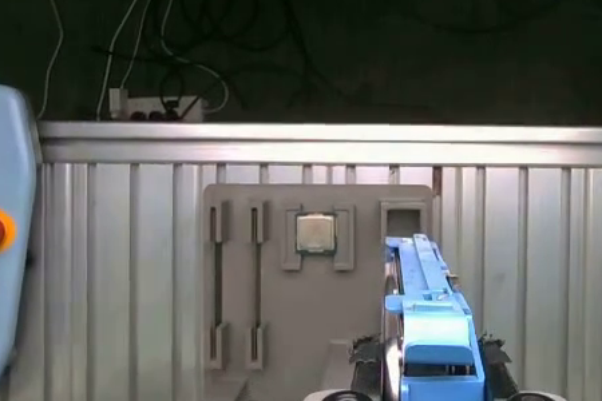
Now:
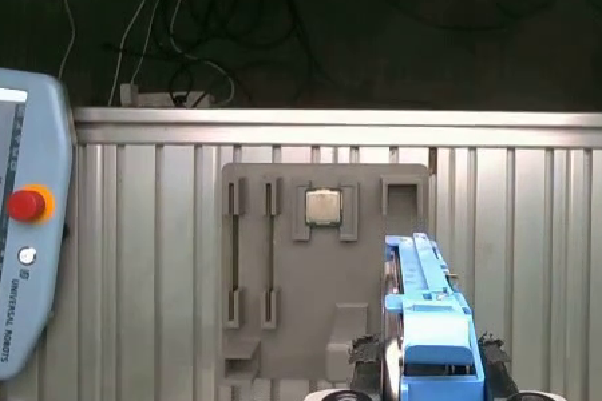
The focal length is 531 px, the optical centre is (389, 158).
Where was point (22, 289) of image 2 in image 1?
out of view
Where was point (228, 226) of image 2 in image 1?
[209, 255]
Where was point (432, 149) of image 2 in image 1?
[437, 168]
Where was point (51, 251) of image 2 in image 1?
[12, 283]
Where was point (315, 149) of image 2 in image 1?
[306, 168]
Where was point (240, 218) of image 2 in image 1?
[223, 246]
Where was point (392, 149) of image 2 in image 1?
[392, 168]
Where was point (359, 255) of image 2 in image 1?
[355, 286]
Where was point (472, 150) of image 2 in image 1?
[481, 169]
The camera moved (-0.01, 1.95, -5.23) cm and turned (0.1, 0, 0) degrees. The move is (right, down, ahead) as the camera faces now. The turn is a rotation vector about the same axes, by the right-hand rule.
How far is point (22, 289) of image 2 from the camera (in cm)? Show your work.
Match in image 1: out of view, so can't triangulate
Estimated depth ≈ 49.9 cm
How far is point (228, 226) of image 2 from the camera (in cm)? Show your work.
Match in image 1: (209, 255)
Lens distortion: small
Corrected for the turn = (209, 255) rotated by (-0.1, 0, 0) degrees = (209, 256)
Disparity in y = 256 − 226 = 30 px
Pixels from centre = 256 − 158 = 98 px
Depth = (focal length × move down − pixels from centre × move ahead) ÷ disparity = (531 × 1.95 − 98 × (-5.23)) ÷ 30 = (1035.45 − (-512.54)) ÷ 30 = 1547.99 ÷ 30 = 51.6 cm
